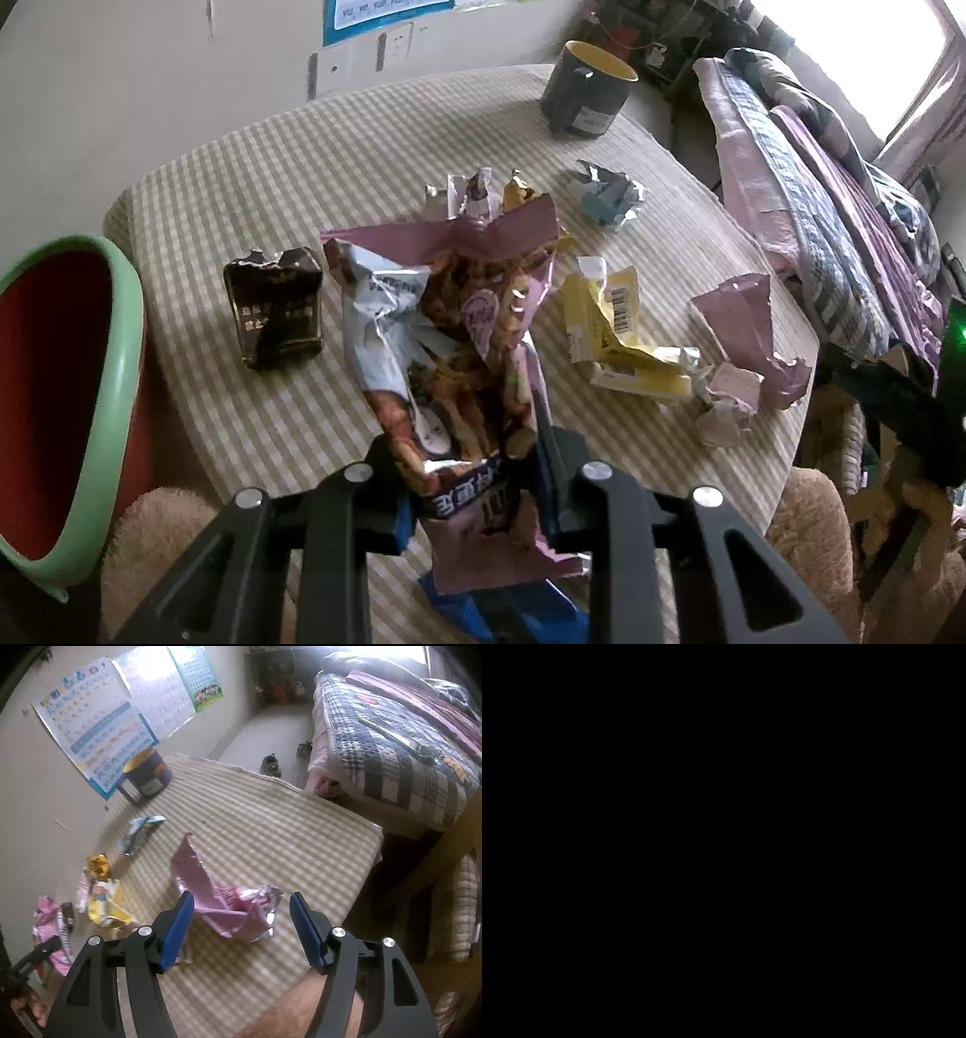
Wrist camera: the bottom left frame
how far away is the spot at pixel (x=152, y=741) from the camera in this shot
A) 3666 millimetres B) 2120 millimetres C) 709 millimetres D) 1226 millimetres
C)
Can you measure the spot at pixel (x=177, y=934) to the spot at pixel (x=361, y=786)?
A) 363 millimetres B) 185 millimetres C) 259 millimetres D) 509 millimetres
C)
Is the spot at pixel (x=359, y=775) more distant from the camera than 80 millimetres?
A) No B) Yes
B)
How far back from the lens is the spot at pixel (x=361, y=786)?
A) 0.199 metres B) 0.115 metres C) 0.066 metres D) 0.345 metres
A)
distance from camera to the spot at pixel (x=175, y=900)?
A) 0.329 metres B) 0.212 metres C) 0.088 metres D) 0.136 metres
B)
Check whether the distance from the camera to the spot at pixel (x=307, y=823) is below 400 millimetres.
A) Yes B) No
A)
